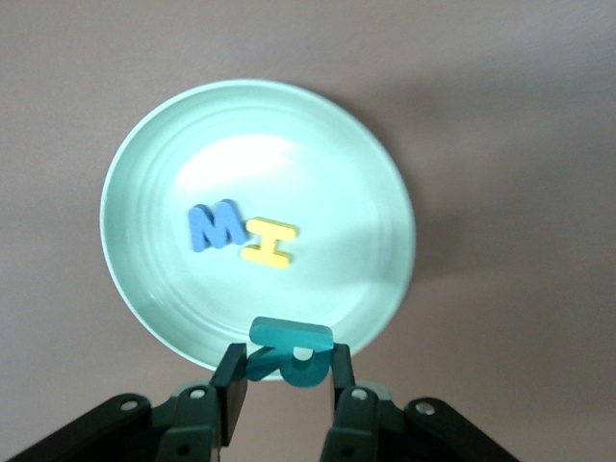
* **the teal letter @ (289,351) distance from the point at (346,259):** 0.12 m
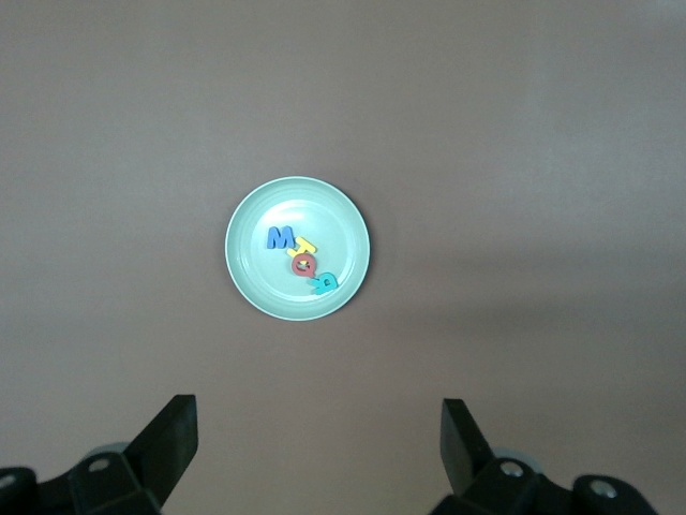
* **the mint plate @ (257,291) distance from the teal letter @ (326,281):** 0.10 m
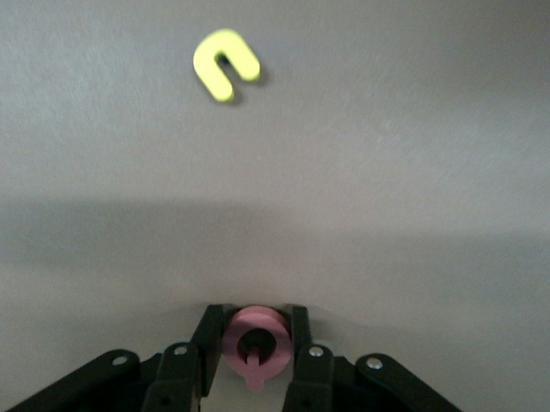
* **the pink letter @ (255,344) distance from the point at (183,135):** 0.10 m
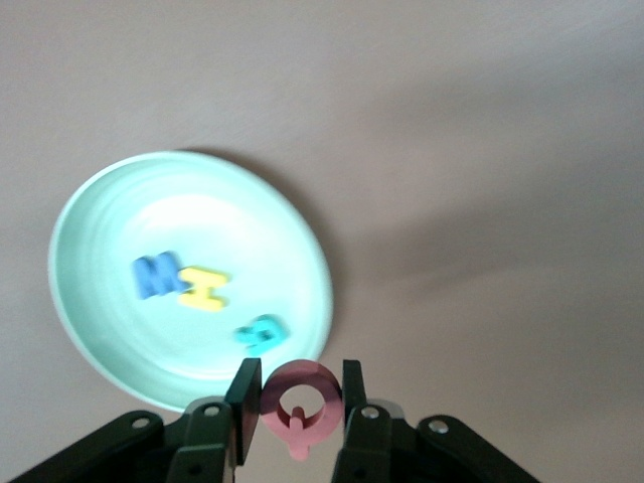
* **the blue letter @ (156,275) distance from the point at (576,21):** 0.31 m
